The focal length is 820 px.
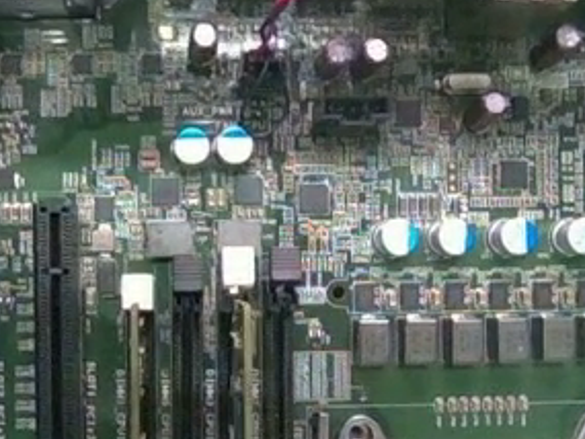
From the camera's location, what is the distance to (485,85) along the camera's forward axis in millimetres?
191

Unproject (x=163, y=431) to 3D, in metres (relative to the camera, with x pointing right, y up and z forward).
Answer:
(-0.029, -0.048, 0.179)

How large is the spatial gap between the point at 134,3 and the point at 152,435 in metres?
0.10

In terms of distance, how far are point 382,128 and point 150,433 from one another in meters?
0.09

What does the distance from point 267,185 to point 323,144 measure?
0.62 inches

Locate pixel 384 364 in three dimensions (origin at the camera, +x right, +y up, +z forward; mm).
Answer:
(20, -32, 183)

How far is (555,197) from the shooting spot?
0.20 metres

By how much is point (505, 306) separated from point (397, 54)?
0.205 feet

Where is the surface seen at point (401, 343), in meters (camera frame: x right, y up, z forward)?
(0.024, -0.028, 0.184)

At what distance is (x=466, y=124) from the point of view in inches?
7.55

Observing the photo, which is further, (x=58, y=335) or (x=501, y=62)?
(x=501, y=62)

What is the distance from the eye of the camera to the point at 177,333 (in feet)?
0.58

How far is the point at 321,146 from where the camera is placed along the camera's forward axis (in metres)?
0.19

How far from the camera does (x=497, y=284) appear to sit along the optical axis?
191mm

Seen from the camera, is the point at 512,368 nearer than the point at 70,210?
No

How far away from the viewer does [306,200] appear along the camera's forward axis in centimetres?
18.6

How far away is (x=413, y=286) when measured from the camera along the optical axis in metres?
0.19

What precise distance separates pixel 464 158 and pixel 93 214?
0.281ft

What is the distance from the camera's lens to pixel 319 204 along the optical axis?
187 mm

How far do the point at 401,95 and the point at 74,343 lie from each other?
93mm
